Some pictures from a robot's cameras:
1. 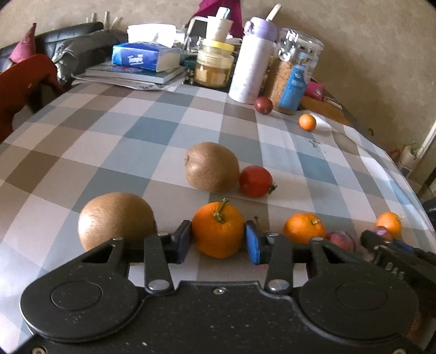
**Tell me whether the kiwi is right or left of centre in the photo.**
left

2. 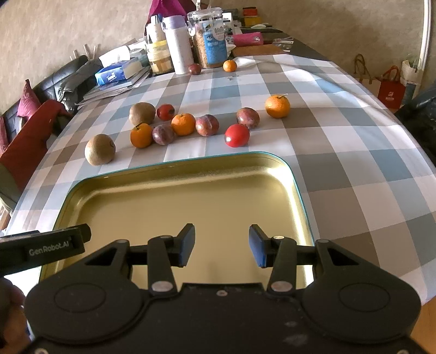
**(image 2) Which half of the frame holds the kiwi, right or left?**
left

